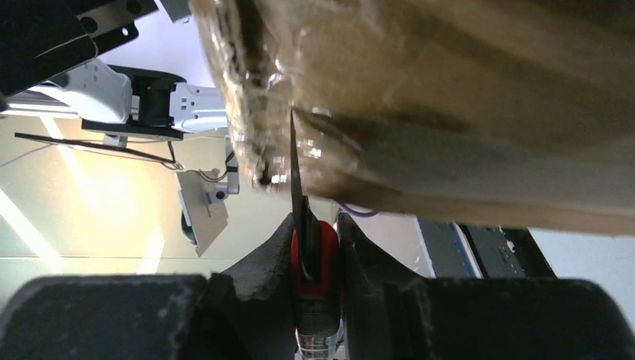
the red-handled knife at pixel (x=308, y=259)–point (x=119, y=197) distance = 142 cm
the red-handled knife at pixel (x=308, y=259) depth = 10 cm
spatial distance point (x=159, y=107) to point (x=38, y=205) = 122 cm
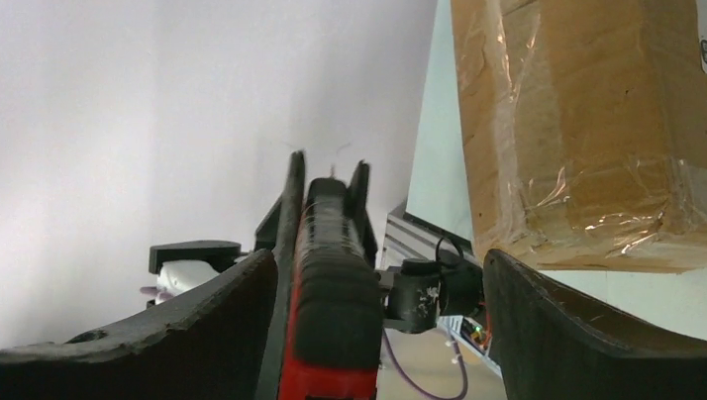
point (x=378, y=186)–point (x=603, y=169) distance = 68 cm
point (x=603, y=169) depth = 18 cm
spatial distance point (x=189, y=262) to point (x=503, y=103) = 39 cm
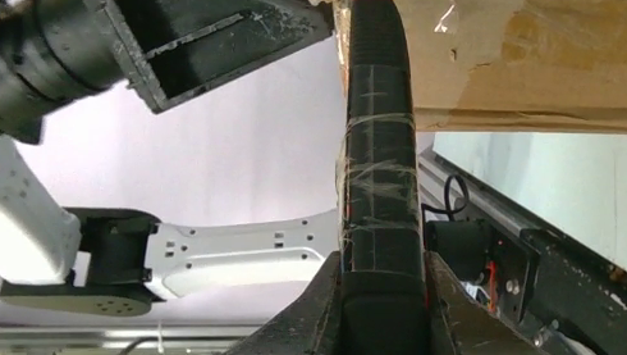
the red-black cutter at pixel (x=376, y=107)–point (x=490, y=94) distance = 11 cm
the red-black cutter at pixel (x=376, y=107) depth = 13 cm
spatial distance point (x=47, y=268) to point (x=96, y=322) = 40 cm
